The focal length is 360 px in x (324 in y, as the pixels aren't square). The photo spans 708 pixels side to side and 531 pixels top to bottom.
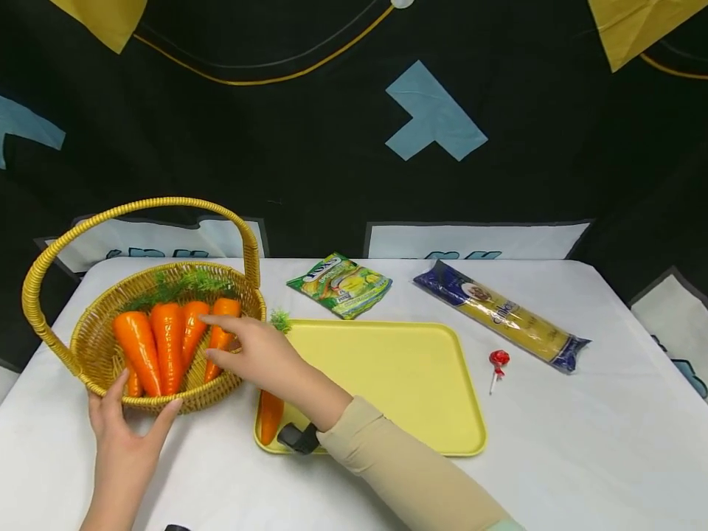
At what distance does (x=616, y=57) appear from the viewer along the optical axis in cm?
44.6

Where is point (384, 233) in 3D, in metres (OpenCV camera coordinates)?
(0.057, -0.069, 0.685)

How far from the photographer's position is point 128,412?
0.466m

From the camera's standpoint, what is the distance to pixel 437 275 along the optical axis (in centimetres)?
67.3

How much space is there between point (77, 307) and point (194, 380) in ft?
0.898

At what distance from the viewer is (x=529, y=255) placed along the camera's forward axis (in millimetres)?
755

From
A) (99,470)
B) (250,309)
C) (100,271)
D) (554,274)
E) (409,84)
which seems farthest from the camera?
(554,274)

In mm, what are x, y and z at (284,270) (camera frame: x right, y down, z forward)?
(-134, 12, 686)

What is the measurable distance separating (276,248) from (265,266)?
45mm

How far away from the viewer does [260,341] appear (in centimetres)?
37.6

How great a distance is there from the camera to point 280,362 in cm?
36.4

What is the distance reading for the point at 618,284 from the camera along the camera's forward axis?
2.269 ft

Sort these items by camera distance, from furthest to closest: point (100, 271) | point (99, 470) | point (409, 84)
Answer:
point (100, 271)
point (409, 84)
point (99, 470)

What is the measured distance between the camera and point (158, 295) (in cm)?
55.7

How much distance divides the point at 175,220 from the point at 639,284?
0.815m

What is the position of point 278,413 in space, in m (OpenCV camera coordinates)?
(-0.098, 0.215, 0.463)

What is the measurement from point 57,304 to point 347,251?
1.688ft

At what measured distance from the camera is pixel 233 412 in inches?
18.59

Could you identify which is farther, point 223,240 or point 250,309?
point 223,240

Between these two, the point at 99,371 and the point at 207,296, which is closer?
the point at 99,371

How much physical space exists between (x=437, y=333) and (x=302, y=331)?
0.718 ft

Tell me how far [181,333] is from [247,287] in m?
0.118

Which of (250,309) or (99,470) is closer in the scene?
(99,470)
